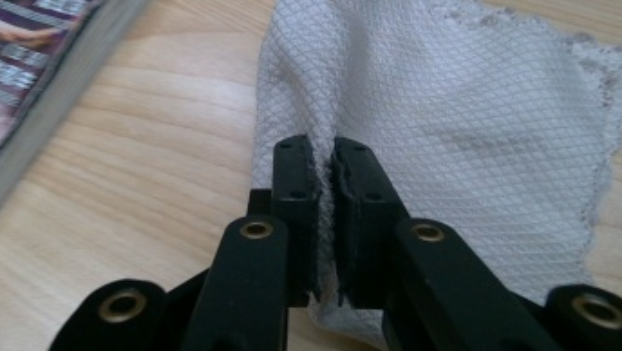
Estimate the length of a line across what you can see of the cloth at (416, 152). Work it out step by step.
True size ≈ 9.7 cm
Edge pixels: (258, 112), (598, 198)
Apparent size = sqrt((598 - 258)^2 + (198 - 112)^2) = 351 px
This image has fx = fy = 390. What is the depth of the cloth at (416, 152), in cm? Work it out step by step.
Depth = focal length * true size / apparent size = 390 * 9.7 / 351 = 10.8 cm
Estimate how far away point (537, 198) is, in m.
0.10
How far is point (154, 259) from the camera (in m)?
0.12
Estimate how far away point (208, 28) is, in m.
0.16
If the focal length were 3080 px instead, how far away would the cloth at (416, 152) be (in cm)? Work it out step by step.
Depth = focal length * true size / apparent size = 3080 * 9.7 / 351 = 85.1 cm
